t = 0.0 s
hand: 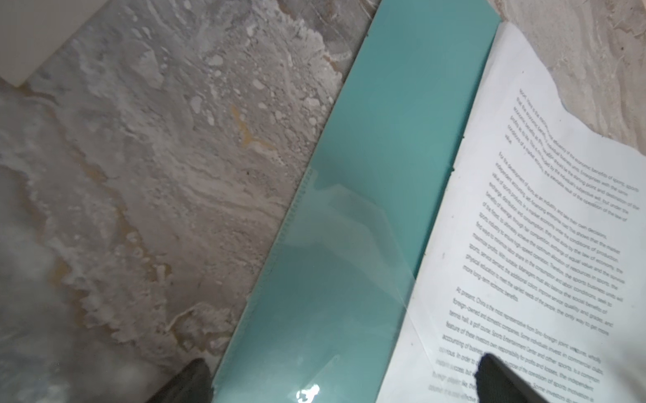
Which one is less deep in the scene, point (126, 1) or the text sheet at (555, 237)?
point (126, 1)
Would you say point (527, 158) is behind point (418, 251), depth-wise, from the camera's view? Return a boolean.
true
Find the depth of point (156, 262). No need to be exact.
~10 cm
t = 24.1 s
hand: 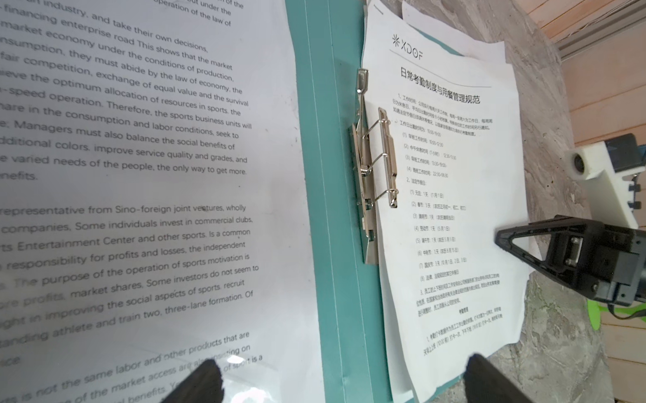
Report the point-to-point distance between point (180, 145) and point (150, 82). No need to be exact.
~3 cm
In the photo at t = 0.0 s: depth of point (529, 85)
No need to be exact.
~19 cm
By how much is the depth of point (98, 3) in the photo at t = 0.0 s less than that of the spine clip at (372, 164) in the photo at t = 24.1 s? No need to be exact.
11 cm
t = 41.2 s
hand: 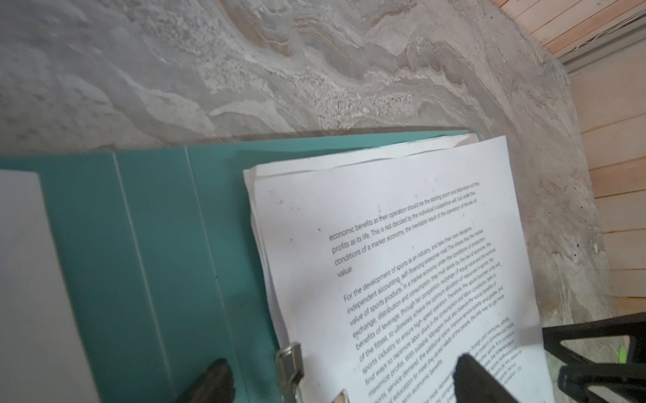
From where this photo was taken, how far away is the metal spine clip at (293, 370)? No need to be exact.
~11 cm
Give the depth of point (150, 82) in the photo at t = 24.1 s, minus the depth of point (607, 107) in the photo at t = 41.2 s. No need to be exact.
-34 cm
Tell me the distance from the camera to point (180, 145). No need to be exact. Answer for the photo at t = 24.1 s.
~15 cm
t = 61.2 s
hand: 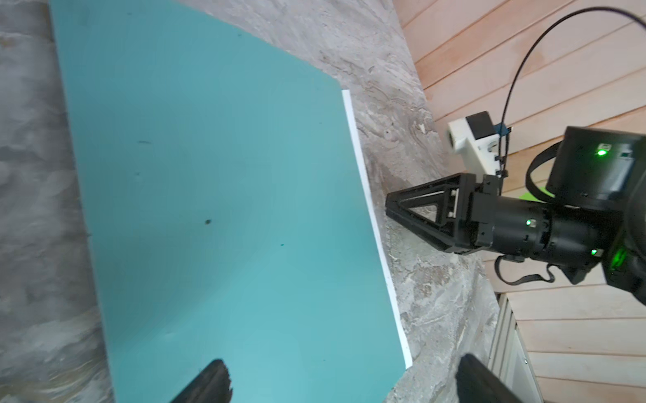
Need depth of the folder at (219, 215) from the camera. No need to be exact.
~19 cm
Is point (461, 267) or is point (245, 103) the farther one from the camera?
point (461, 267)
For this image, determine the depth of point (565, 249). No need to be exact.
~24 cm
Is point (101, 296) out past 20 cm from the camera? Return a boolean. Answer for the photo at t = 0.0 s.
false
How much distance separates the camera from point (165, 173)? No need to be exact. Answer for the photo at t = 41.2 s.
~10 cm
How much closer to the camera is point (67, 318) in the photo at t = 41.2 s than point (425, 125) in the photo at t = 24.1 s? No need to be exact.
18 cm
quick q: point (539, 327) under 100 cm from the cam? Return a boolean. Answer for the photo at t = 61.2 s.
true
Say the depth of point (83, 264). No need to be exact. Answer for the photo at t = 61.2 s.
~14 cm
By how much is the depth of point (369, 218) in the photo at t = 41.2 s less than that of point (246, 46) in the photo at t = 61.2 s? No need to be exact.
10 cm
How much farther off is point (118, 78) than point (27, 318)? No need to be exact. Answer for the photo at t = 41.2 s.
~2 cm
